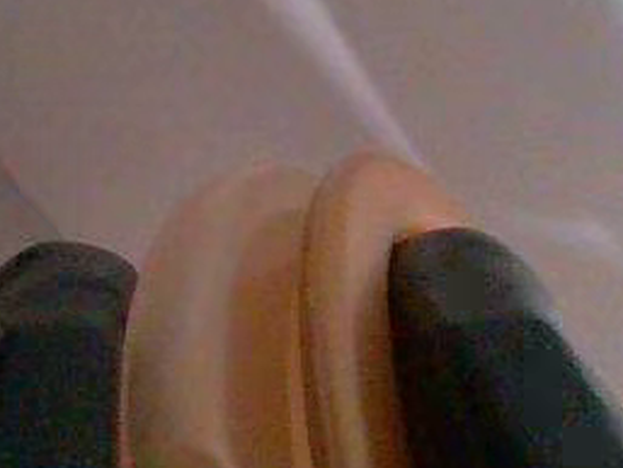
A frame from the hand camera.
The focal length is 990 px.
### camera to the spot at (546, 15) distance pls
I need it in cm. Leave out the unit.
25.5

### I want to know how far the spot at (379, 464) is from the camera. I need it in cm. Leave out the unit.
7.0

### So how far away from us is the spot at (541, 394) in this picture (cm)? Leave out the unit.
6.8

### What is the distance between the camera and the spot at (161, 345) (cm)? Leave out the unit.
7.5

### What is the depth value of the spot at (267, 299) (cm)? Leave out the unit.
8.2

